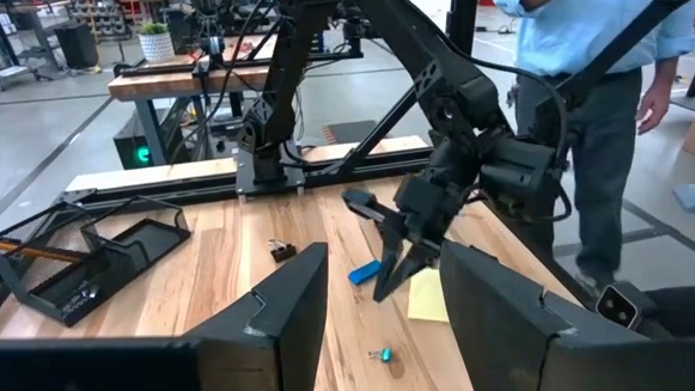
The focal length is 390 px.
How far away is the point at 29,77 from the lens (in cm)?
485.2

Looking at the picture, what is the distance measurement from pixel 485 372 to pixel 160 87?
1708 millimetres

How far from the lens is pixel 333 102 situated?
11.414 ft

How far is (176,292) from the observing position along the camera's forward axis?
1.709 feet

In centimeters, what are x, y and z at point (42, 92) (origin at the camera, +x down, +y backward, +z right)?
(-114.9, -435.3, -340.5)

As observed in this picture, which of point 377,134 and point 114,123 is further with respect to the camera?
point 114,123

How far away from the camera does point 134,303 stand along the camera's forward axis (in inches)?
19.95

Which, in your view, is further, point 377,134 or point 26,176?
point 26,176

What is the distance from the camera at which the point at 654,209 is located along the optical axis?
208.5cm

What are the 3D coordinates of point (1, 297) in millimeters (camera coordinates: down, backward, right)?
(134, -515, -454)

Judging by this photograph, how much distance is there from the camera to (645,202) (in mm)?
2145

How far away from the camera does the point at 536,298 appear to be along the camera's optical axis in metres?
0.071

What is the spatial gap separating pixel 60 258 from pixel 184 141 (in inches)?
72.29

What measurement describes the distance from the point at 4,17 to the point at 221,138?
12.312 ft

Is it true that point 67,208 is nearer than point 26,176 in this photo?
Yes

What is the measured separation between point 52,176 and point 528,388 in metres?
3.313

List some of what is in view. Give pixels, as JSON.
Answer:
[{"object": "person", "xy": [581, 109]}]

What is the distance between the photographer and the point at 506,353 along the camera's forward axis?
2.80 inches
